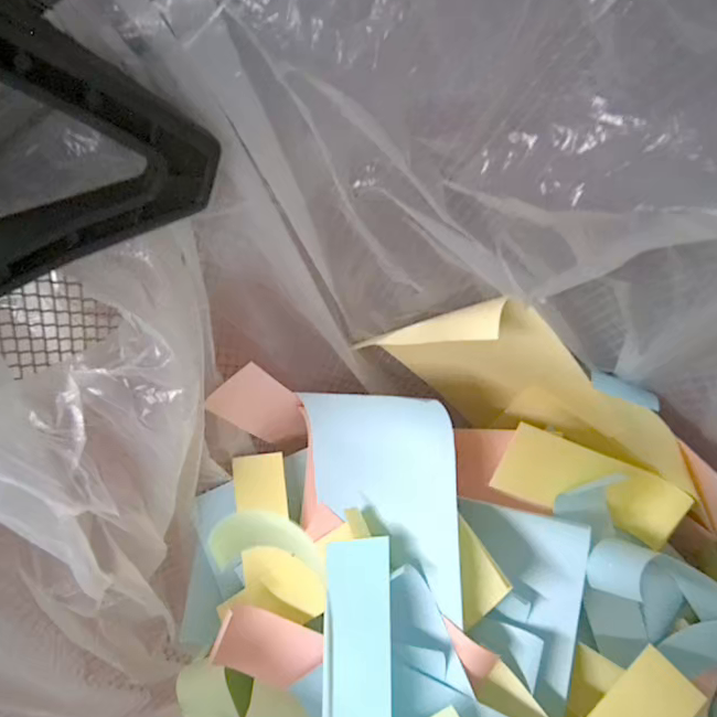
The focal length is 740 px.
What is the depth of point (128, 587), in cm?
21.2
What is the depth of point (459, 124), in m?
0.146
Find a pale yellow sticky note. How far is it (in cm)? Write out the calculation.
Pixel: (546, 466)
Endpoints: (506, 455), (679, 521)
Apparent span = sqrt((679 - 506)^2 + (521 - 455)^2) = 185 px
Real span: about 5.0 cm
Depth = focal length * real span / apparent span = 740 * 5.0 / 185 = 20.0 cm
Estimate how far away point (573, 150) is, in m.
0.137
